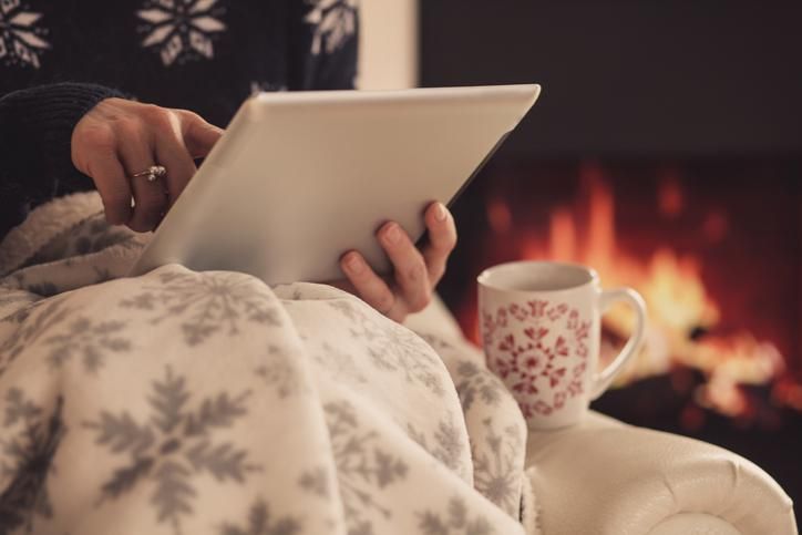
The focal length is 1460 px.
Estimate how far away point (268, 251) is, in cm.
91.6
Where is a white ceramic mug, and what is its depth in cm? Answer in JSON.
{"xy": [551, 337], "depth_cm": 99.9}
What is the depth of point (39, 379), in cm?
75.0
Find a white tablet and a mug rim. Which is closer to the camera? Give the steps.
White tablet: at (330, 178), depth ≈ 87.4 cm
Mug rim: at (541, 264), depth ≈ 106.7 cm
Depths: 87.4 < 106.7
Closer: white tablet
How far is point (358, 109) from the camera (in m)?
0.82
